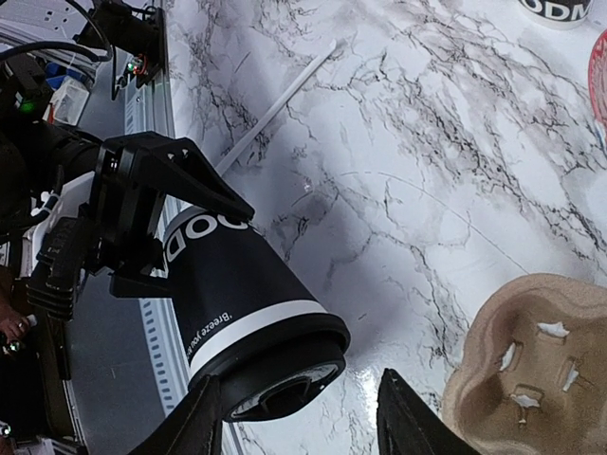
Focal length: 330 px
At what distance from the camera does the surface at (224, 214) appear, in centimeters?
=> The camera is 19.6 cm from the surface at (224, 214).
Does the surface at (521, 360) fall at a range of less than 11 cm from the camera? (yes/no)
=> no
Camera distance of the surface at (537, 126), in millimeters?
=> Roughly 167 mm.
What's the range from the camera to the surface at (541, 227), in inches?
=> Maybe 6.3 in.
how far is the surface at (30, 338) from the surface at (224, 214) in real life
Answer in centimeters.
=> About 99.9 cm apart.
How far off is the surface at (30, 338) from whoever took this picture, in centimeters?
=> Around 73.0 cm.
